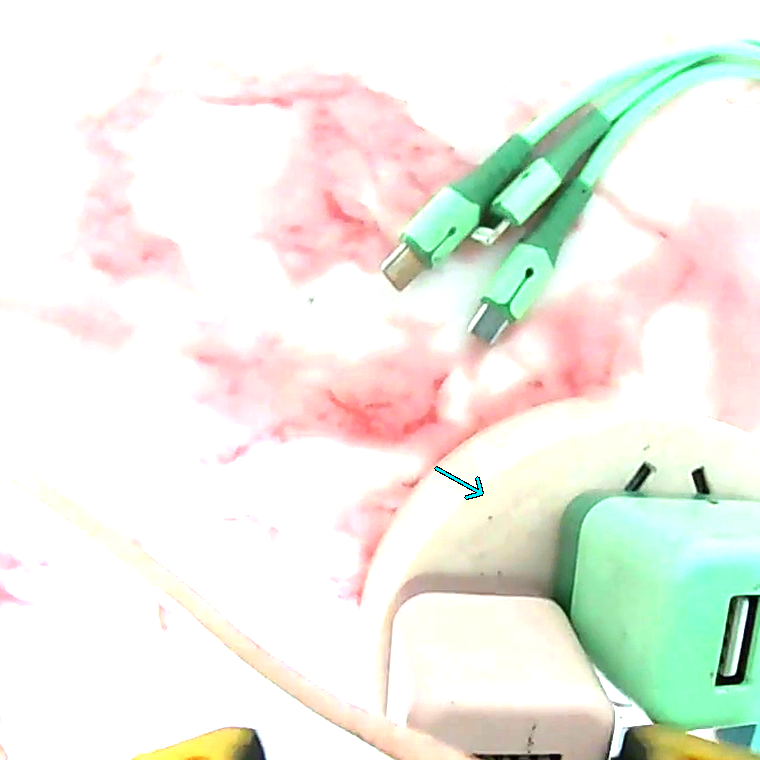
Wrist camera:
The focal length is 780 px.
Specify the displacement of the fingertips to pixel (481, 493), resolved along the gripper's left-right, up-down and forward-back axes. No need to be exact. Head 14 millimeters right, 9 millimeters up and 43 millimeters forward.
